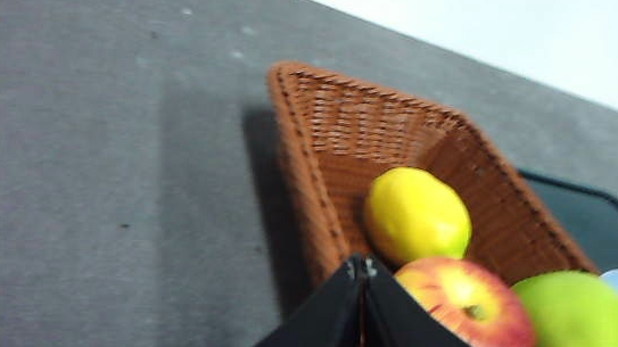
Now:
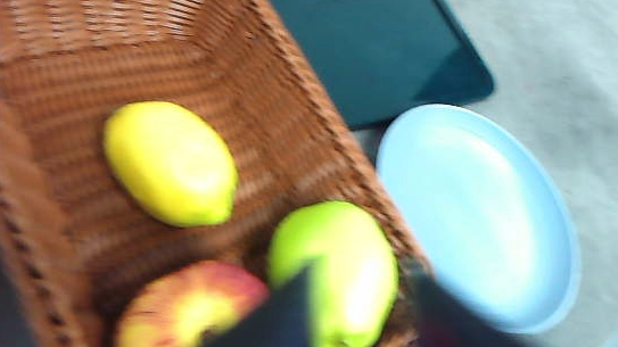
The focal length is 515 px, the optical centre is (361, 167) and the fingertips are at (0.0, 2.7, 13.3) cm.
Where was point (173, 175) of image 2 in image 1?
[426, 211]
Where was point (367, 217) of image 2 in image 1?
[607, 287]
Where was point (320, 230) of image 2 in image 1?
[562, 281]
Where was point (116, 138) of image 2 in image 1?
[383, 186]
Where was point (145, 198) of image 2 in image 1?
[396, 232]
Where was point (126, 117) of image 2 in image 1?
[392, 173]
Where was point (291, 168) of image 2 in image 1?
[507, 271]
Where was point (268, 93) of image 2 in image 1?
[488, 210]
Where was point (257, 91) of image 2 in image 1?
[478, 209]
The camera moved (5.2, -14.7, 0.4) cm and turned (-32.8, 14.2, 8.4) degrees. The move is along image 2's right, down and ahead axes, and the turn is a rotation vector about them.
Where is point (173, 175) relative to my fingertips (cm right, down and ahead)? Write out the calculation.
In image 1: (426, 211)
Lens distortion: small
With the camera's turn undone = (426, 211) rotated by (32.8, -14.2, -8.4) degrees = (277, -108)
Shift in y = -108 − 175 = -283 px
Pixels from centre = -108 − 167 = -275 px
Depth = (focal length × move down − pixels from centre × move ahead) / shift = (515 × (-14.7) − (-275) × 0.4) / (-283) = (-7570.5 − (-110)) / (-283) = -7460.5 / (-283) = 26.4 cm
Right of the camera = (x − centre x) × depth / focal length = (173 − 361) × 26.4 / 515 = -9.6 cm
Down from the camera = (y − centre y) × depth / focal length = (175 − 167) × 26.4 / 515 = 0.4 cm
From the fingertips = (right, down, depth) − fingertips = (-9.6, 0.4, 26.4) − (0.0, 2.7, 13.3) = (-9.6, -2.3, 13.1) cm
If I closed now, would that point be between the fingertips? no
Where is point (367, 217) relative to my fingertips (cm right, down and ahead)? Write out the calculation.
In image 1: (607, 287)
Lens distortion: small
With the camera's turn undone = (607, 287) rotated by (32.8, -14.2, -8.4) degrees = (462, -43)
Shift in y = -43 − 217 = -260 px
Pixels from centre = -43 − 167 = -210 px
Depth = (focal length × move down − pixels from centre × move ahead) / shift = (515 × (-14.7) − (-210) × 0.4) / (-260) = (-7570.5 − (-84)) / (-260) = -7486.5 / (-260) = 28.8 cm
Right of the camera = (x − centre x) × depth / focal length = (367 − 361) × 28.8 / 515 = 0.3 cm
Down from the camera = (y − centre y) × depth / focal length = (217 − 167) × 28.8 / 515 = 2.8 cm
From the fingertips = (right, down, depth) − fingertips = (0.3, 2.8, 28.8) − (0.0, 2.7, 13.3) = (0.3, 0.1, 15.5) cm
If I closed now, would that point be between the fingertips? no
